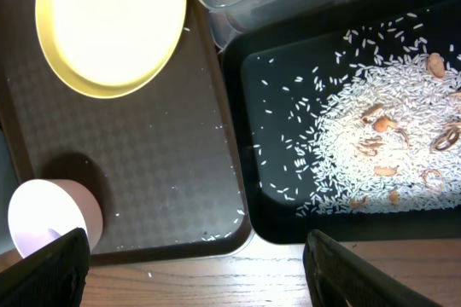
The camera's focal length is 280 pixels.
The correct sideways move for the gripper to line up with the white paper cup is to the left.
Vertical direction in the photo, the white paper cup to the shallow black tray at (300,42): up.
Carrying the yellow plate at (108,38) to the shallow black tray at (300,42) means a horizontal move to the right in the frame.
To align with the gripper, the brown tray at (142,144) must be shifted in the image frame to the right.
The vertical direction in the image that takes the gripper away from the yellow plate at (108,38) is down.
